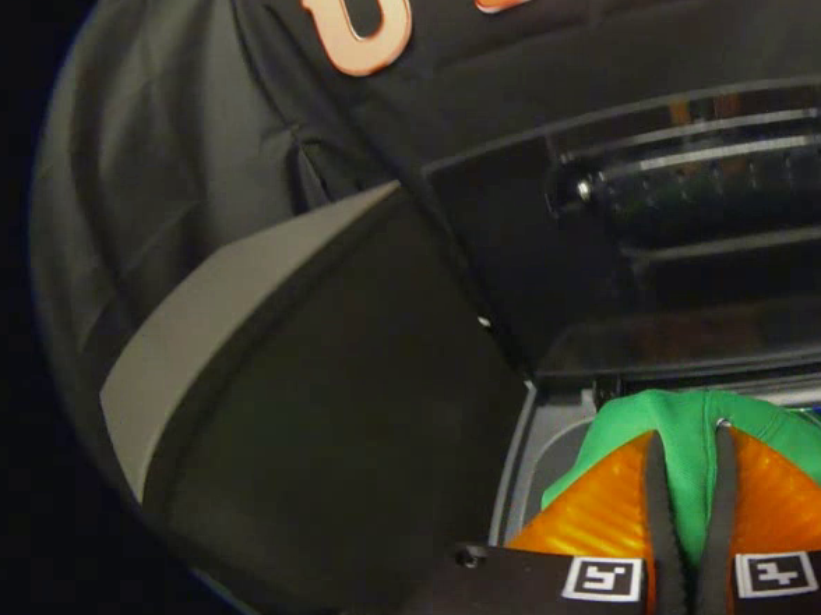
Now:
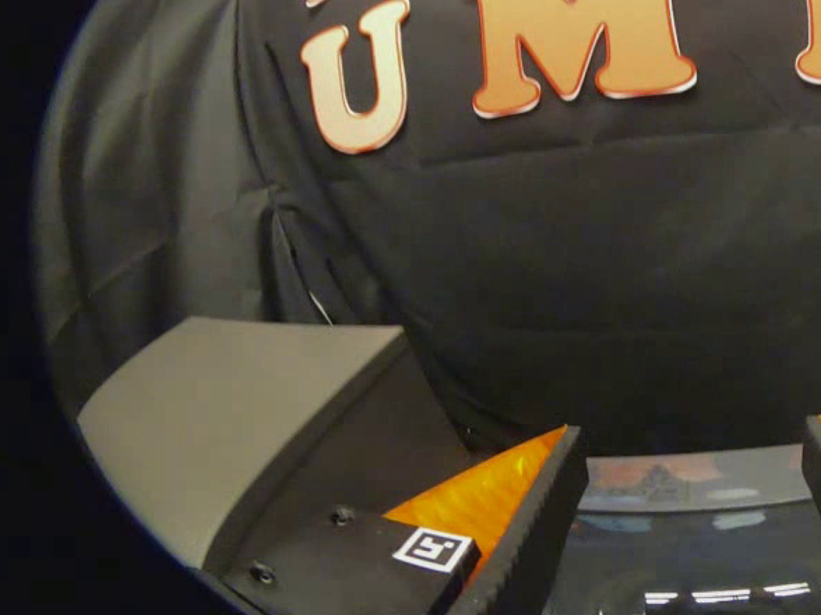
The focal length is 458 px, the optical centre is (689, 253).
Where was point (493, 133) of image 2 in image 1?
[499, 25]
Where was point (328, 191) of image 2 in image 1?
[349, 117]
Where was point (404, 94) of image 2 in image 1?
[407, 8]
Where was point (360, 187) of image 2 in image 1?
[379, 105]
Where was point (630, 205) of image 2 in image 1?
[646, 76]
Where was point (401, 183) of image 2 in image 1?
[417, 91]
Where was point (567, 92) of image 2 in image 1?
out of view
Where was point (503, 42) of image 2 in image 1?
out of view
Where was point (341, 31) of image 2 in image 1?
out of view
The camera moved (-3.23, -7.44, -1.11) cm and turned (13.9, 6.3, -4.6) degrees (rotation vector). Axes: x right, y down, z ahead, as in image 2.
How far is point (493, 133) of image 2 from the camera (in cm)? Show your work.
In image 1: (499, 25)
Lens distortion: too large to triangulate
Estimated depth ~ 72.7 cm
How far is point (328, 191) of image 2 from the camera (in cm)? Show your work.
In image 1: (349, 117)
Lens distortion: too large to triangulate
Estimated depth ~ 83.3 cm
